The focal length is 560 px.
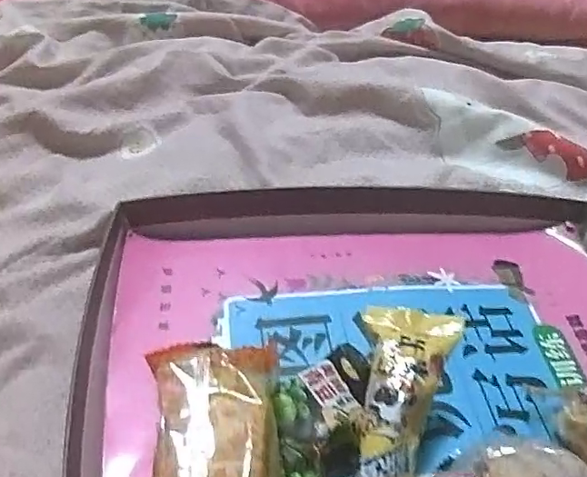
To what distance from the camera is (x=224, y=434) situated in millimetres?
168

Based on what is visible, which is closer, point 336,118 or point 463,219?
point 463,219

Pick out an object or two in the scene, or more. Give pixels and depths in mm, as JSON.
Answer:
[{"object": "shallow tray", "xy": [94, 356], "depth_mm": 237}]

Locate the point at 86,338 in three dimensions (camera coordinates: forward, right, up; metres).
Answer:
(0.233, -0.092, -0.037)

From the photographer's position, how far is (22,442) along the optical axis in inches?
8.62

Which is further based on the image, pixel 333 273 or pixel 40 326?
pixel 333 273

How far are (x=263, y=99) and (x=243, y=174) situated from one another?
9.5 cm

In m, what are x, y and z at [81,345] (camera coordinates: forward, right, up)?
(0.226, -0.092, -0.039)

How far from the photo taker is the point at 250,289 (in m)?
0.295

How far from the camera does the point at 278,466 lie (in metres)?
0.174

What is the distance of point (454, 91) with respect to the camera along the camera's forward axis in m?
0.473

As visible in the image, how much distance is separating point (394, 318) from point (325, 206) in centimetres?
12.5

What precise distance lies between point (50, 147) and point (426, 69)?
1.070 ft

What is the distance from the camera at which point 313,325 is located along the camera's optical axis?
0.906ft

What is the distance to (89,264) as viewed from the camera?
31.0 centimetres

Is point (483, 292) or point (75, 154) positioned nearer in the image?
point (483, 292)

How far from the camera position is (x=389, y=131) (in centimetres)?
42.9

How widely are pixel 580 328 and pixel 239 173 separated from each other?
23.8 centimetres
